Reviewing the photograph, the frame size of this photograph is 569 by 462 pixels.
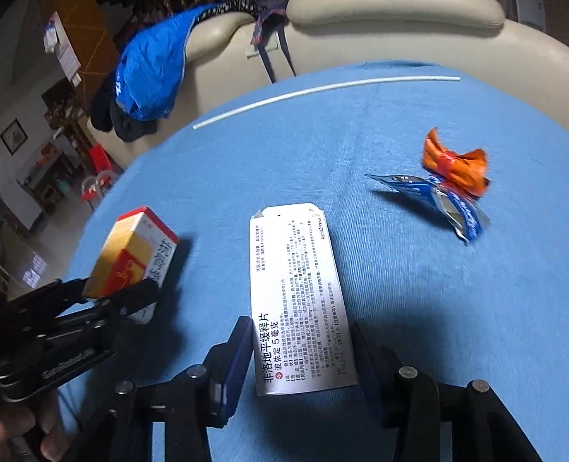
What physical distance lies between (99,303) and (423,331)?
0.637 ft

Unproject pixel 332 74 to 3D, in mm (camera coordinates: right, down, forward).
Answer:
(99, -351, 482)

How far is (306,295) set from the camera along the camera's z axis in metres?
0.118

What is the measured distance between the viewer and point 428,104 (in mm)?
306

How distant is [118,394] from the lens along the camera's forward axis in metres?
0.055

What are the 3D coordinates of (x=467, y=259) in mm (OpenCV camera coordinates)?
(126, 17, 143)

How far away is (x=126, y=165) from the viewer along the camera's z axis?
150.4cm

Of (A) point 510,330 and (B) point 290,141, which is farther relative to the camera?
(B) point 290,141

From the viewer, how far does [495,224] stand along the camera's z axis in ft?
0.496

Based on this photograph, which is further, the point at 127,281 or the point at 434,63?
the point at 434,63

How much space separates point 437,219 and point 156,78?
0.861m

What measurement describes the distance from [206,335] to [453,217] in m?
0.189

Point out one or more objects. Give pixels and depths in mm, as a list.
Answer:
- blue worktop [440,294]: 134 mm
- white box [298,299]: 117 mm
- orange wrapper [456,162]: 167 mm
- blue wrapper [447,203]: 140 mm

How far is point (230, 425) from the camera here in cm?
11.7

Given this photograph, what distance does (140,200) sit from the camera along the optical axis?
335 millimetres

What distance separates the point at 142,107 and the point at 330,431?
89.9 cm

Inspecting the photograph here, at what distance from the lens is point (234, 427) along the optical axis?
116 millimetres

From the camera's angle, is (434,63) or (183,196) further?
(434,63)
